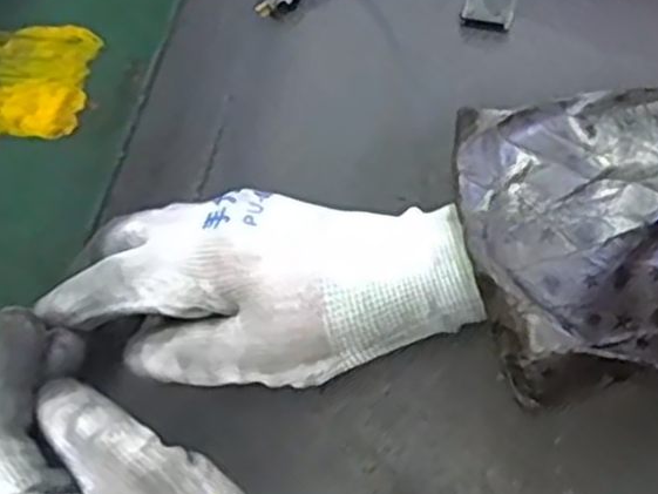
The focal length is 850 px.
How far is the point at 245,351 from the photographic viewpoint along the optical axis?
0.32 meters

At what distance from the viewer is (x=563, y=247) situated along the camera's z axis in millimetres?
304

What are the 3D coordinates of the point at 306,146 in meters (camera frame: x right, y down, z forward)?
(-0.008, -0.048, 0.408)

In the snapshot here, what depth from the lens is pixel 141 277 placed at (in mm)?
329

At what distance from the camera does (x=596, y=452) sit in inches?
13.35

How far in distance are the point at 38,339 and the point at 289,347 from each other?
3.51 inches

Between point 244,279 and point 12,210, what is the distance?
6.64 inches

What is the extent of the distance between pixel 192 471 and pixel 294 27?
9.04 inches

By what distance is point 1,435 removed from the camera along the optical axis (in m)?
0.30

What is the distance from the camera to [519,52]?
40.5cm

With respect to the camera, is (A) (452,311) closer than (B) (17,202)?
Yes

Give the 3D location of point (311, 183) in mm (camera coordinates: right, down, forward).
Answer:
(-6, -30, 400)

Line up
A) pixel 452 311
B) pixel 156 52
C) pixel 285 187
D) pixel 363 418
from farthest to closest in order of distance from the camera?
pixel 156 52, pixel 285 187, pixel 363 418, pixel 452 311

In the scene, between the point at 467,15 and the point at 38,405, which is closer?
the point at 38,405

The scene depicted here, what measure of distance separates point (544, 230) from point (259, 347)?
0.11m

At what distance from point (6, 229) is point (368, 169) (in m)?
0.17

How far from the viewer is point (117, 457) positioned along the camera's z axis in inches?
11.80

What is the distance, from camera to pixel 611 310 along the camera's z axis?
0.31m

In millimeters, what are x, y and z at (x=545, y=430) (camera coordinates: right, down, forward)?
(90, 76, 345)

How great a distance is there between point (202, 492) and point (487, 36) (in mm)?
247

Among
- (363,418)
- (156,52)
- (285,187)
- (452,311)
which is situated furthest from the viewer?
(156,52)

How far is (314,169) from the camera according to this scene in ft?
1.32

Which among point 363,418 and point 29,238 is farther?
point 29,238
